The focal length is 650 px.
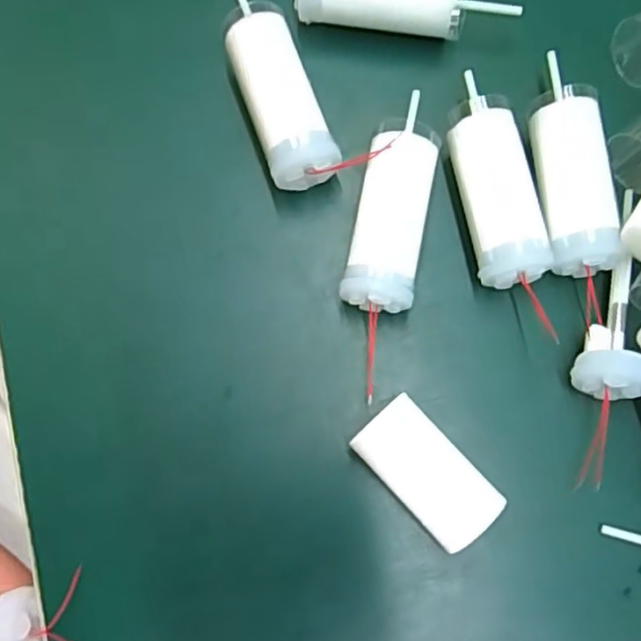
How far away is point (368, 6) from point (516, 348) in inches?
4.52

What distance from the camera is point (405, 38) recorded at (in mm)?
214

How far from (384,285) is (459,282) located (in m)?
0.031

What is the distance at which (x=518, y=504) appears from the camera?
177 mm

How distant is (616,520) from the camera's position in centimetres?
17.4

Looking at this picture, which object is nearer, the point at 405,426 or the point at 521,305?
the point at 405,426

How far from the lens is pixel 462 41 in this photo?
0.696 ft

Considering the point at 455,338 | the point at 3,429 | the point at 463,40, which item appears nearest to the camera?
the point at 455,338

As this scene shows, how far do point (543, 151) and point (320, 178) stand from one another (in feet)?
0.229

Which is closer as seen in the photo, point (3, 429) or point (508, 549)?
point (508, 549)

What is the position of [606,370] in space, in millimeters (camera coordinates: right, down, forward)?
(77, 14, 170)

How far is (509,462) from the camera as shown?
18.0cm

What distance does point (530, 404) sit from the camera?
0.185 meters

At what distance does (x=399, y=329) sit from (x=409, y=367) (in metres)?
0.012

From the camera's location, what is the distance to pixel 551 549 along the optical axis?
0.175m

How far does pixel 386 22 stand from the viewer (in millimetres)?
211

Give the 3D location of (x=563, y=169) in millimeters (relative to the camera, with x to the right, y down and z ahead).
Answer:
(76, -47, 204)

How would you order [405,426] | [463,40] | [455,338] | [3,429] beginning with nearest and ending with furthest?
[405,426], [455,338], [463,40], [3,429]

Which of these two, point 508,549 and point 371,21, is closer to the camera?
point 508,549

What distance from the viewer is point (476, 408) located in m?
0.185

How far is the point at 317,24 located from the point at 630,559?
0.188 meters

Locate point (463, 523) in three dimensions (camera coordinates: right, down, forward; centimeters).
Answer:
(3.7, 5.3, 16.3)

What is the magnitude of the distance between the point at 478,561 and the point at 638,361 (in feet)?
0.229
